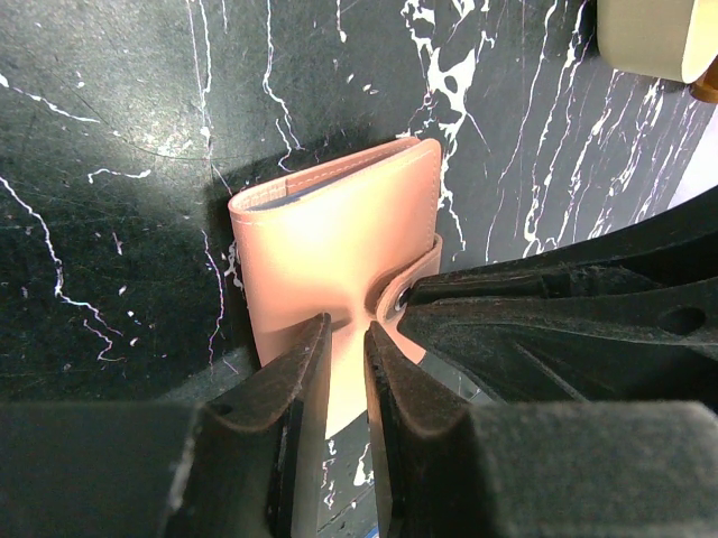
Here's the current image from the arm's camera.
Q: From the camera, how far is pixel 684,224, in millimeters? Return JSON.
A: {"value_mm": 122}
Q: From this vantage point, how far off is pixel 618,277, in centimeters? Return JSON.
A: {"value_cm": 13.0}
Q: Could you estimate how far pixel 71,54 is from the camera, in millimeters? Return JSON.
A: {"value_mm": 82}
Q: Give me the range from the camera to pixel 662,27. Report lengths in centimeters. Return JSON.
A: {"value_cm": 18.4}
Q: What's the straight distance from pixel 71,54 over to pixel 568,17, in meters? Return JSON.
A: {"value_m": 0.201}
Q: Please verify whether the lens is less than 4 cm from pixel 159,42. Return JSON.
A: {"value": false}
